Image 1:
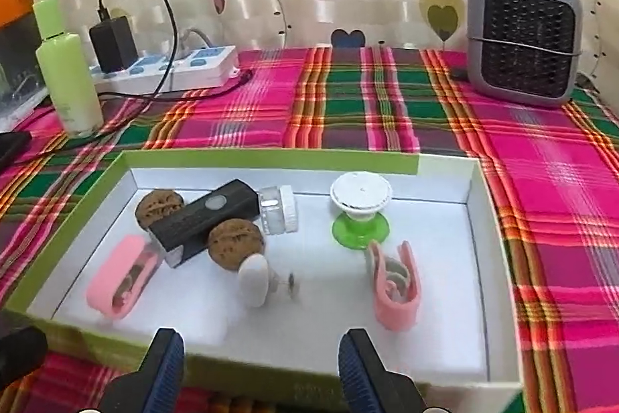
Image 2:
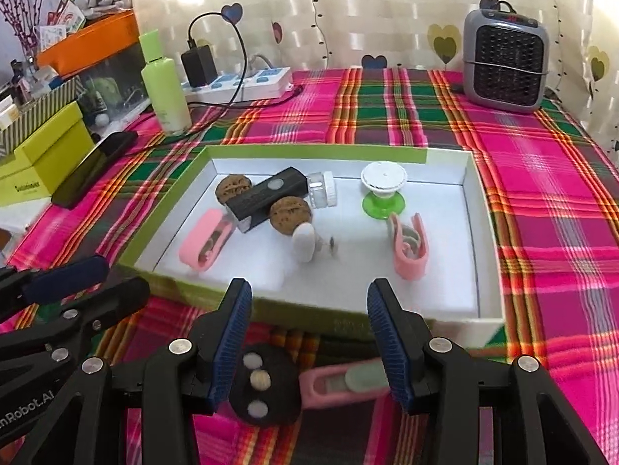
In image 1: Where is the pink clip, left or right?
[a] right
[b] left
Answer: [b] left
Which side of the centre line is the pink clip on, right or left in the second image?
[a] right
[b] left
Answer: [b] left
